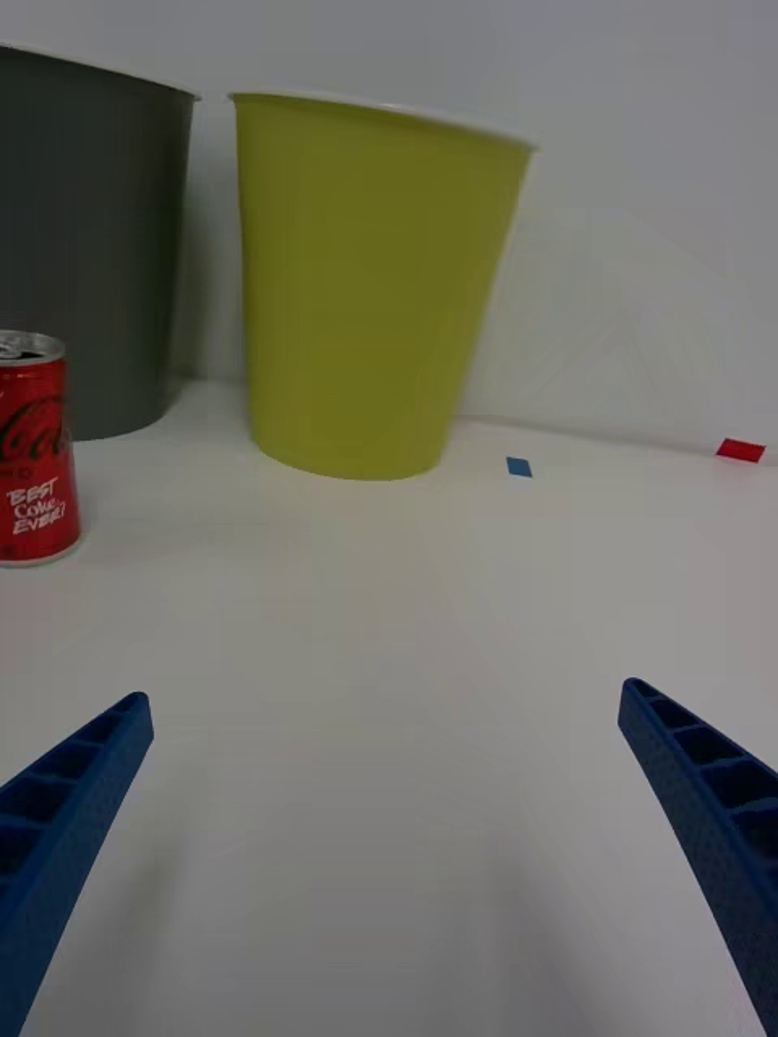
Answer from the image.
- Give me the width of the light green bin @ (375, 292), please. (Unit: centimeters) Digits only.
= 17.0
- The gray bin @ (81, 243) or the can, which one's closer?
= can
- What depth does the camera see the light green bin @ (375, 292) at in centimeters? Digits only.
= 39.3
